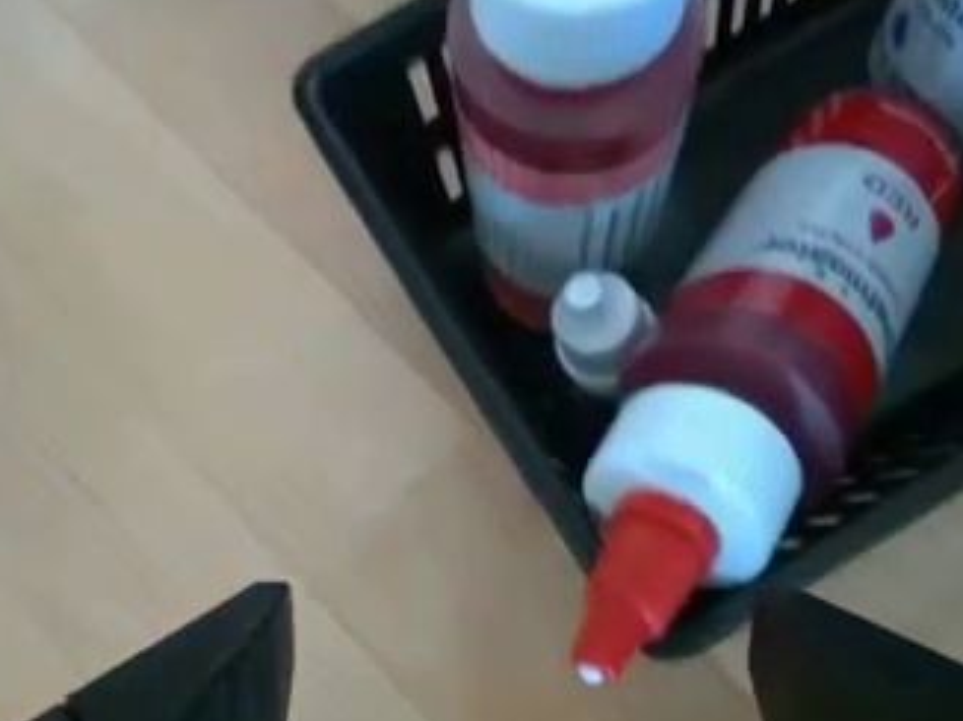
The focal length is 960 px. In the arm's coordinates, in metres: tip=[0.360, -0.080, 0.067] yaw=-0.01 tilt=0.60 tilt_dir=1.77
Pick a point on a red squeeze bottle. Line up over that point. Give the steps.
Red squeeze bottle: at (751, 385)
Where the gripper would land: (553, 652)
Error right in the picture ≈ 0.030 m
Error up in the picture ≈ 0.034 m
Picture right, in the arm's axes = (cos(yaw), sin(yaw)) = (cos(-0.01), sin(-0.01)) = (1.000, -0.010)
Picture up, in the arm's axes = (-sin(yaw), cos(yaw)) = (0.010, 1.000)
Move = error right * picture right + error up * picture up = 0.030 * (1.000, -0.010) + 0.034 * (0.010, 1.000) = (0.030, 0.034) m
Target = tip + move = (0.360, -0.080) + (0.030, 0.034) = (0.390, -0.046) m
Distance to move = sqrt(0.030^2 + 0.034^2) = 0.045 m
Lined up before moving (within 0.02 m)? 0.045 >= 0.02, so no
